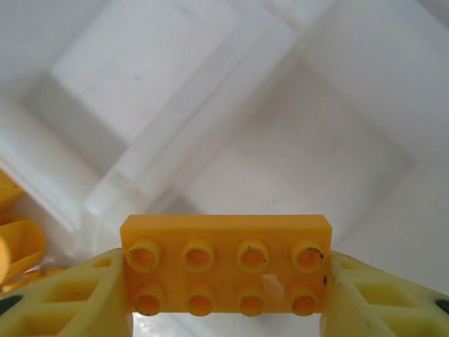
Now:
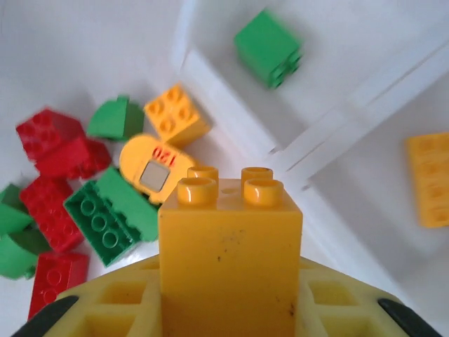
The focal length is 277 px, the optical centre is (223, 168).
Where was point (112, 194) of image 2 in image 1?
out of view
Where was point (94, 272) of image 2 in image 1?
out of view
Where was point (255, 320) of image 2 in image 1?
moved
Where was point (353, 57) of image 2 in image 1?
[191, 72]
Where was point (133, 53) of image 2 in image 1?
out of view
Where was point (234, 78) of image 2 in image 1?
[56, 114]
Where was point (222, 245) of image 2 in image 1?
moved
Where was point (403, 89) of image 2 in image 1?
[184, 149]
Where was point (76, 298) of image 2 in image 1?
on the gripper
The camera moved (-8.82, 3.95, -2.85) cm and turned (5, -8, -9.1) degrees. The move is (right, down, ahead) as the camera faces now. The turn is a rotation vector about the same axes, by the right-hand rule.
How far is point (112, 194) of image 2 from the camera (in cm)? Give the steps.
Match in image 1: out of view, so can't triangulate
Depth ≈ 20.6 cm
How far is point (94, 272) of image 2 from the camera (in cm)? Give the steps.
Match in image 1: out of view, so can't triangulate
Depth ≈ 23.6 cm
